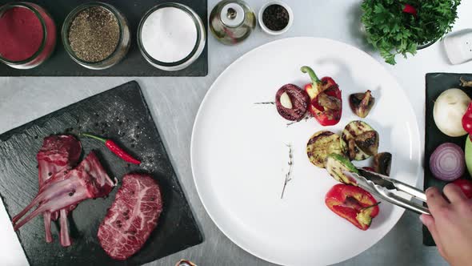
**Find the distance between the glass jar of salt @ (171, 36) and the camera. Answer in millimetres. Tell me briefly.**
802 millimetres or so.

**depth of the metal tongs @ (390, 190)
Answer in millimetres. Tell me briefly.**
Around 762 millimetres.

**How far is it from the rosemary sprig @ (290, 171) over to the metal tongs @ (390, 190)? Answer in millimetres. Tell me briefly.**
146 millimetres

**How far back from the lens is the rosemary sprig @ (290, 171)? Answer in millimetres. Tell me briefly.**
827 millimetres, roughly.

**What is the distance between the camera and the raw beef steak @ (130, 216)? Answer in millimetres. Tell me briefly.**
Depth: 829 millimetres.

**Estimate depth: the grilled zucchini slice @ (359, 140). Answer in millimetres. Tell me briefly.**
The camera is 796 millimetres from the grilled zucchini slice @ (359, 140).

